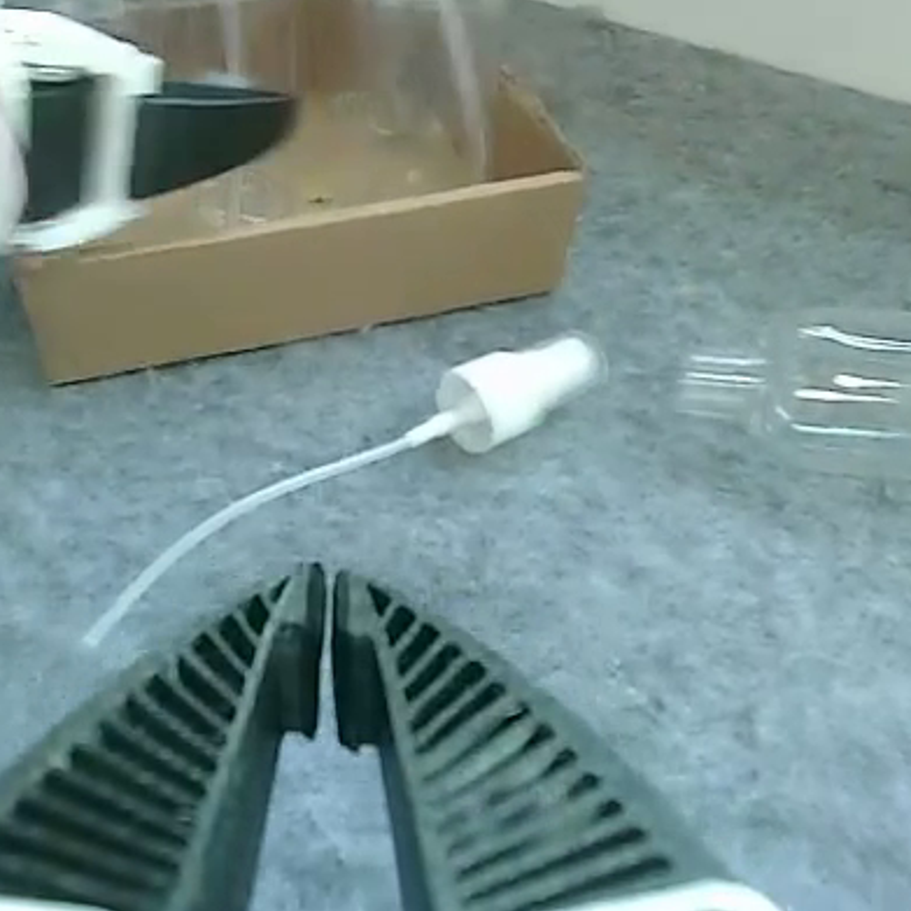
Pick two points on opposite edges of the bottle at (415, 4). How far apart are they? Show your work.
Real size ~ 3.7 cm
Opposite edges: (359, 4), (497, 4)
Size in pixels = 497 - 359 = 138 px
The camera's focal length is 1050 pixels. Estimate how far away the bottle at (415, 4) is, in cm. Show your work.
Depth = focal length * real size / size in pixels = 1050 * 3.7 / 138 = 28.2 cm
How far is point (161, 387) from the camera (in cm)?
28.3
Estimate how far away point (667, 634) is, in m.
0.23
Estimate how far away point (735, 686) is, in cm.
21.7
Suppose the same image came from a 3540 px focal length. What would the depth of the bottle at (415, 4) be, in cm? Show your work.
Depth = focal length * real size / size in pixels = 3540 * 3.7 / 138 = 94.9 cm
